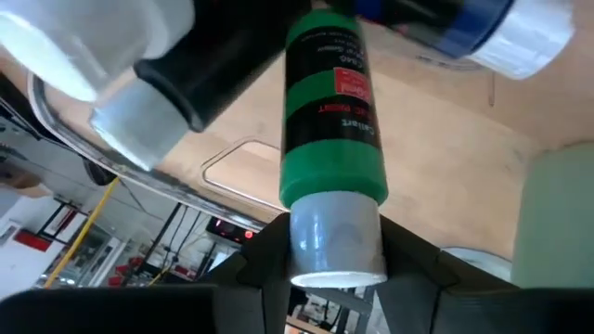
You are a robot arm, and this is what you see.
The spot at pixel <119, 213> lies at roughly 391.7 cm from the camera.
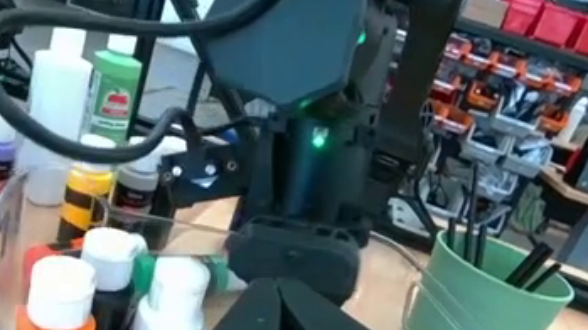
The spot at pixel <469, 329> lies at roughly 34.6 cm from the camera.
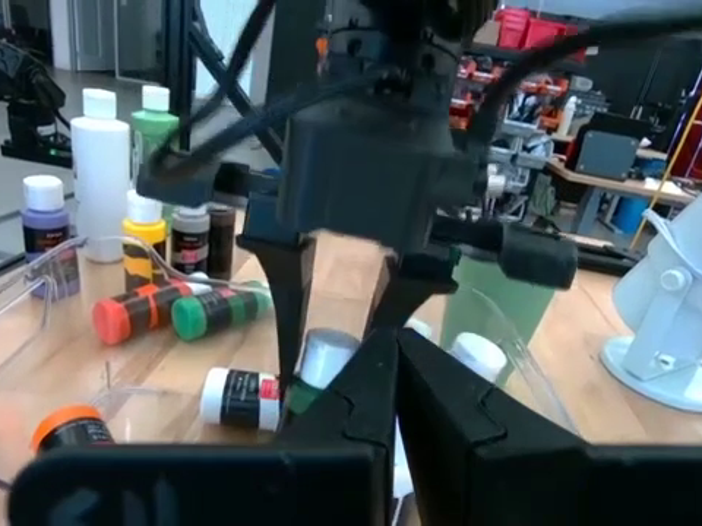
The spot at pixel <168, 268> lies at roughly 41.2 cm from the camera.
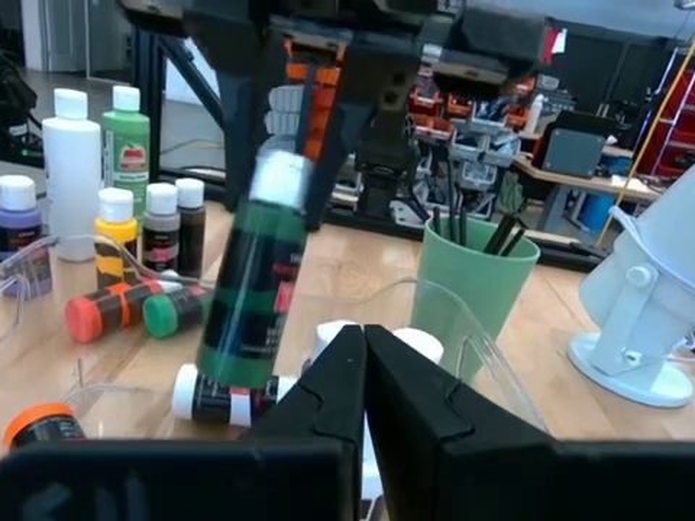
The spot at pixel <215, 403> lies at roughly 28.1 cm from the camera.
